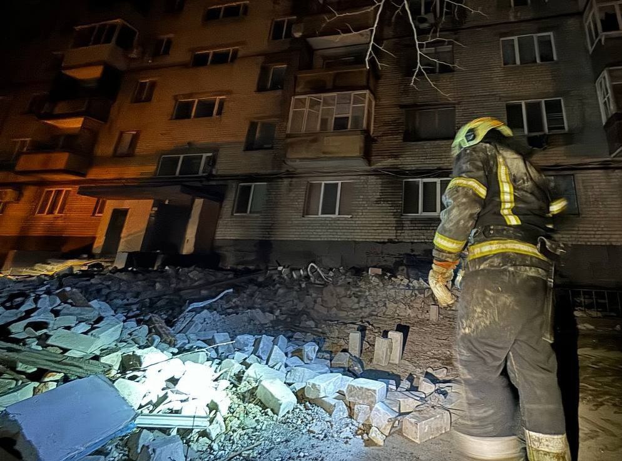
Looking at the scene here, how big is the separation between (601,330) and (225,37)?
18.0 metres

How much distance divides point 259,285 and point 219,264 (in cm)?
404

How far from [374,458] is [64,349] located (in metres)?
4.08

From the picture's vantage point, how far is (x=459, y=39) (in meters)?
11.7

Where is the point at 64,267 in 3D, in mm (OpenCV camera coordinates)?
(-9905, 1485, 12133)

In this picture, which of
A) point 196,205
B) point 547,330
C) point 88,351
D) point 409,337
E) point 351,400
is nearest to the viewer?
point 547,330

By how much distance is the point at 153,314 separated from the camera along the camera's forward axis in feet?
17.4

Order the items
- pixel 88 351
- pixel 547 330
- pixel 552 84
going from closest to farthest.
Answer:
1. pixel 547 330
2. pixel 88 351
3. pixel 552 84

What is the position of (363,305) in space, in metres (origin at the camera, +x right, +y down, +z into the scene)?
(1.14, 1.64, 6.59)

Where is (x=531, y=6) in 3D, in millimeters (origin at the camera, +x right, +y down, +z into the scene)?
(8222, -8350, 11242)

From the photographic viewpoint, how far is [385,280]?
7953mm

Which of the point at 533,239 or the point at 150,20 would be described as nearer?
the point at 533,239

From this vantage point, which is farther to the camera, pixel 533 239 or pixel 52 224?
pixel 52 224

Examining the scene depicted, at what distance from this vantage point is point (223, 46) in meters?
15.1

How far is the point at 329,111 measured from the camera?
38.1ft

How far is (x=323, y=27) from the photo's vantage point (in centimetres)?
1245

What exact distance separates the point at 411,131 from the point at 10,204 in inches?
826

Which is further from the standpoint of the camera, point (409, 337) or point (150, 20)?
point (150, 20)

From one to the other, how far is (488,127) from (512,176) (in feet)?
1.45

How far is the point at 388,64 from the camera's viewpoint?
1232 centimetres

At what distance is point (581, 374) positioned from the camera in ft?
11.5

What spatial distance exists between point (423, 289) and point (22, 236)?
19.8 metres

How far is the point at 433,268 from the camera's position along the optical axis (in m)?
2.49
